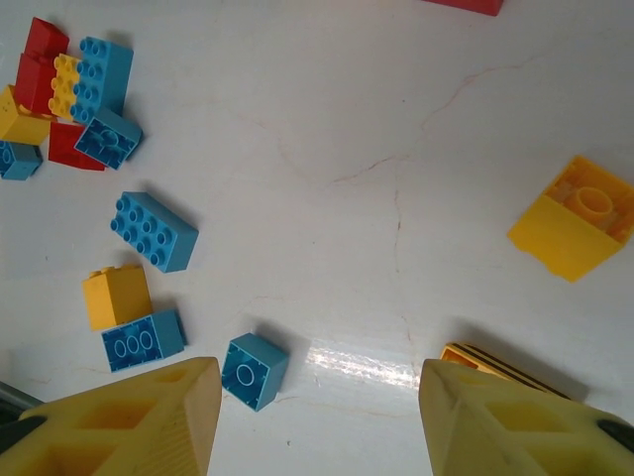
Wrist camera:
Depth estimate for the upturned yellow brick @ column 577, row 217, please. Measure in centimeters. 13.6 centimeters
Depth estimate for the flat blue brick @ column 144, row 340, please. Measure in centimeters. 27.5 centimeters
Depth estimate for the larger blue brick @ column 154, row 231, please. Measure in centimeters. 26.3 centimeters
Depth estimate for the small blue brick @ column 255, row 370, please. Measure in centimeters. 22.7 centimeters
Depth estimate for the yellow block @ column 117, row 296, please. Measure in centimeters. 27.7 centimeters
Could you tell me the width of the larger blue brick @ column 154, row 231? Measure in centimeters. 3.5 centimeters
